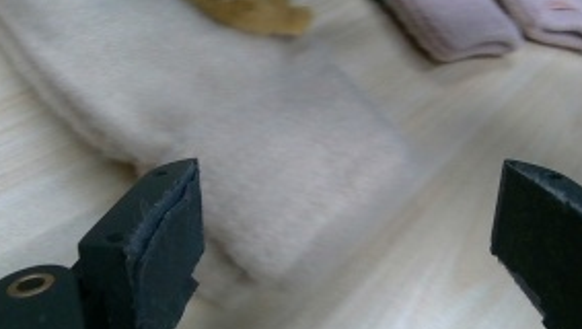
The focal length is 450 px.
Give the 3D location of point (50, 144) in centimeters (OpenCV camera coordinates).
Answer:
(-7.7, -0.6, 14.7)

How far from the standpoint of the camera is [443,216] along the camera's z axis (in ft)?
0.613

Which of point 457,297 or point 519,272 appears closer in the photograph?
point 519,272

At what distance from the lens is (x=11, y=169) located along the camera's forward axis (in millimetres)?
139

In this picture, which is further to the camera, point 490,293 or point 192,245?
point 490,293

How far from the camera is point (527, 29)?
28.4 cm

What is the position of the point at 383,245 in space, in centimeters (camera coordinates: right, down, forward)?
(3.5, 3.1, 16.9)

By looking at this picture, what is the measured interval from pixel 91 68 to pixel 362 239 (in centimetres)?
10.8

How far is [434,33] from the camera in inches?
8.85

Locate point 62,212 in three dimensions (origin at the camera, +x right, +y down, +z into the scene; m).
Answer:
(-0.069, 0.015, 0.137)

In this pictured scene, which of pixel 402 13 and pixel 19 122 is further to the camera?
pixel 402 13

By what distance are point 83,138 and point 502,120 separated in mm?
203

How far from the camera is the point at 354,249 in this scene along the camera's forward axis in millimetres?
164

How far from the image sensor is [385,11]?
0.250 meters

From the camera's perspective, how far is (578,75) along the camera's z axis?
0.961 ft

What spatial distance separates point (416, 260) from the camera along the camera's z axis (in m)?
0.171

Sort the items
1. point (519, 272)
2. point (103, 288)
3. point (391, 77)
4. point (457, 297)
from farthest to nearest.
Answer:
point (391, 77) → point (457, 297) → point (519, 272) → point (103, 288)

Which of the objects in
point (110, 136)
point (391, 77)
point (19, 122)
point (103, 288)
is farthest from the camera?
point (391, 77)

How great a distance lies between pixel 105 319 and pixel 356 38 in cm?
19.4

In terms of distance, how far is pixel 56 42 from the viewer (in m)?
0.135

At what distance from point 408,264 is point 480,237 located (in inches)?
1.63

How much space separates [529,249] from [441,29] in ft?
0.541

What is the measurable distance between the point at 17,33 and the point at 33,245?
6.7cm
